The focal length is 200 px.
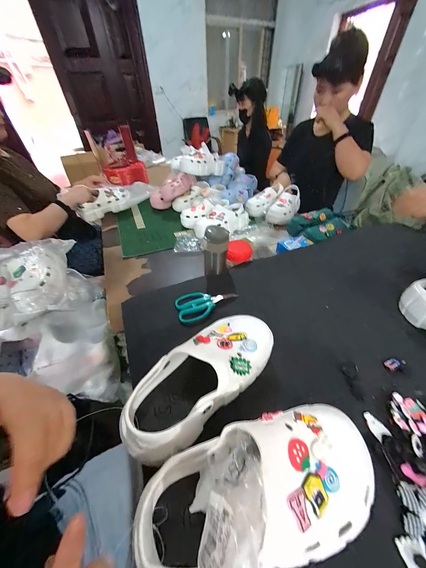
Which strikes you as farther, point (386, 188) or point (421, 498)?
point (386, 188)

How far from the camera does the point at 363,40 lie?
715 millimetres

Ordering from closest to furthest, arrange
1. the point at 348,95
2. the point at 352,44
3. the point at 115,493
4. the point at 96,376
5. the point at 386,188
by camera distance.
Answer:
1. the point at 115,493
2. the point at 96,376
3. the point at 352,44
4. the point at 348,95
5. the point at 386,188

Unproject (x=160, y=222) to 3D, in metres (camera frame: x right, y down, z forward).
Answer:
(-0.281, -0.328, 1.064)

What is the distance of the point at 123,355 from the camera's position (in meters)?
0.717

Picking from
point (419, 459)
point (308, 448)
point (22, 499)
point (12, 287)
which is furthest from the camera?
point (12, 287)

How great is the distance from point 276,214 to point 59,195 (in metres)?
1.004

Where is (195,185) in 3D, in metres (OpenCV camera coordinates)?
(-0.094, -0.541, 1.106)

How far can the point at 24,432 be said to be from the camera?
0.436ft

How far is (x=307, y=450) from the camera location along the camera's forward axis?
207 mm

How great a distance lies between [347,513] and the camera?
191 mm

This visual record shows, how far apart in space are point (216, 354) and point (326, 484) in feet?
0.545

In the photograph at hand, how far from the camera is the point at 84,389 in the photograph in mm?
621

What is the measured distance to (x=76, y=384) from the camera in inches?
24.23

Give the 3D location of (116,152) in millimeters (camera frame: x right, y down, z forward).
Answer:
(-719, -975, 1491)

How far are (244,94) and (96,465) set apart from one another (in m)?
2.048

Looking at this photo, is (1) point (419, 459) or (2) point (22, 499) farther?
(1) point (419, 459)

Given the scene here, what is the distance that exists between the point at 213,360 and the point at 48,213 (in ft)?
3.251

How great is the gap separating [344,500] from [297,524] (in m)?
0.056

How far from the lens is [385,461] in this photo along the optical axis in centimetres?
25.8

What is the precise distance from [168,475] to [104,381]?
541 mm

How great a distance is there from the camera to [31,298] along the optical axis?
1.683 feet

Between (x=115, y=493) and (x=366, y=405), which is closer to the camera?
(x=366, y=405)
